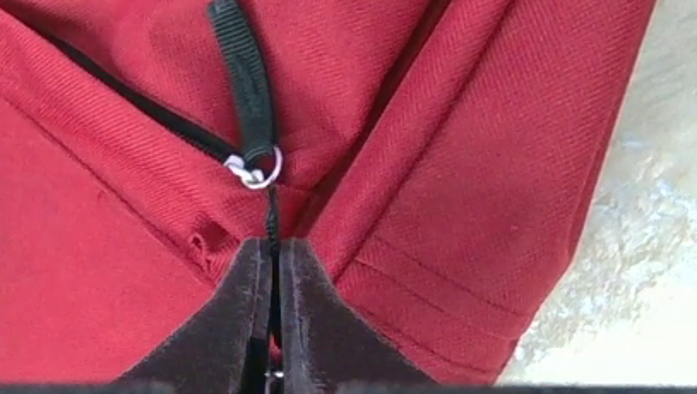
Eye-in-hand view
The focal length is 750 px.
Input: Determine the distance from the spot at (610, 280) to the spot at (53, 326). (Unit: millimeters) Digits only.
Output: 189
Input: what is distance between the spot at (692, 360) and the spot at (112, 338)
(Unit: millimeters) Digits only.
Output: 191
Input: Estimate how far from the lens the spot at (163, 304) is. (Unit: millimeters) Digits only.
Output: 246
Input: What's the as-the-crow-flies distance from the spot at (69, 26) to the spot at (196, 131), in millimeters? Digits only.
Output: 69
Input: Work out how far the spot at (112, 338) is from the camera's viewpoint. (Unit: millimeters) Digits only.
Output: 246
